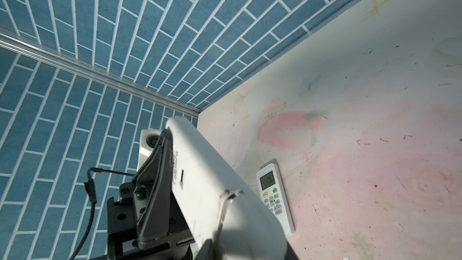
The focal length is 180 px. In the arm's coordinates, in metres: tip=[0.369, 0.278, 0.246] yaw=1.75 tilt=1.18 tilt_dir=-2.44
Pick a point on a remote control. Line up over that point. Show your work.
Remote control: at (204, 187)
Spot straight below the gripper: (241, 247)
Offset right in the picture: about -0.008 m
Offset up in the picture: about 0.028 m
Picture right, in the arm's axes = (cos(yaw), sin(yaw)) = (cos(1.75), sin(1.75)) = (-0.178, 0.984)
Picture up, in the arm's axes = (-sin(yaw), cos(yaw)) = (-0.984, -0.178)
Move = offset right * picture right + offset up * picture up = -0.008 * (-0.178, 0.984) + 0.028 * (-0.984, -0.178) = (-0.026, -0.013) m
Target = tip + move = (0.369, 0.278) + (-0.026, -0.013) = (0.343, 0.265) m
Distance to move = sqrt((-0.026)^2 + (-0.013)^2) = 0.029 m
Lined up to begin with (within 0.02 m)? 0.029 >= 0.02, so no
